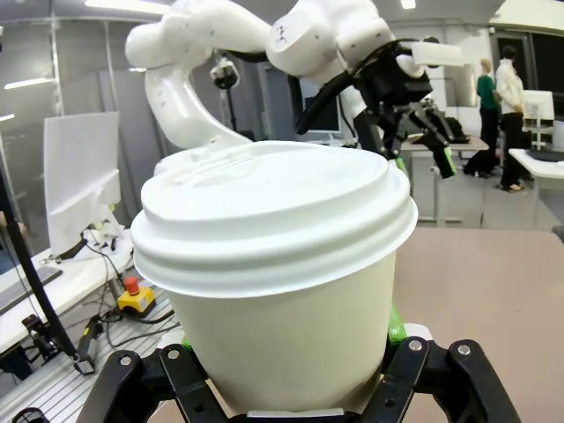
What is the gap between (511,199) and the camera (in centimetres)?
303.7

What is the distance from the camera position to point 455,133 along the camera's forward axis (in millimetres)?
1707

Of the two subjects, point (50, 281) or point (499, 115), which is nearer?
point (50, 281)

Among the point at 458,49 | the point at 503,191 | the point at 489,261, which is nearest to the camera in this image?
the point at 458,49

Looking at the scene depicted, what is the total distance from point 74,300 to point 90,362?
199 mm

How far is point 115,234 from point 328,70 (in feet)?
3.02

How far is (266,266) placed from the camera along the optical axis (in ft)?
0.21

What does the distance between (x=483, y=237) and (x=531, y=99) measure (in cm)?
439.8

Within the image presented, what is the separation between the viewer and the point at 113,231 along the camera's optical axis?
1029 millimetres

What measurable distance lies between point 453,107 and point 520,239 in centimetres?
560.1

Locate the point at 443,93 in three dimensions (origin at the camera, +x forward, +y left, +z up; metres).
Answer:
(5.133, -2.991, 2.308)

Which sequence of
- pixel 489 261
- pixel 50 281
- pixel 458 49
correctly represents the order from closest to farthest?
pixel 458 49 → pixel 489 261 → pixel 50 281

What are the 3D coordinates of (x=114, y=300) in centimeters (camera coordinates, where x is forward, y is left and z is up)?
(81.7, 48.2, -23.6)

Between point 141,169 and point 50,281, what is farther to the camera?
point 141,169

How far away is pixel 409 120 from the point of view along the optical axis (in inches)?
14.50

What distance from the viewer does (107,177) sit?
105.9cm

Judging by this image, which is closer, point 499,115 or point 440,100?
point 499,115

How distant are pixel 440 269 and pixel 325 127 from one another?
8.402 ft

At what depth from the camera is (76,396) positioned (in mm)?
503

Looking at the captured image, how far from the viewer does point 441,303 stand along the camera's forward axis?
0.45 meters

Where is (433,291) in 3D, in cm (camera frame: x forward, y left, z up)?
(48.8, -25.2, -12.1)

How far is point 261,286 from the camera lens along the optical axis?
6.4 centimetres

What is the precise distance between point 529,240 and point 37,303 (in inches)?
48.56
